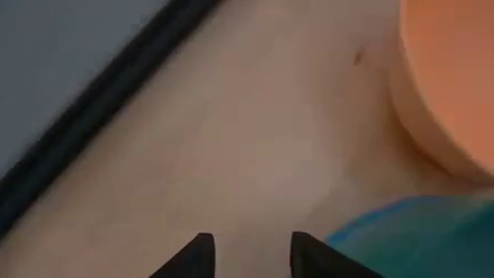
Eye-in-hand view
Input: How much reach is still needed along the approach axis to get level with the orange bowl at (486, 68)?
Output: ~14 cm
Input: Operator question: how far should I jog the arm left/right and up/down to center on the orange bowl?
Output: right 15 cm, then up 5 cm
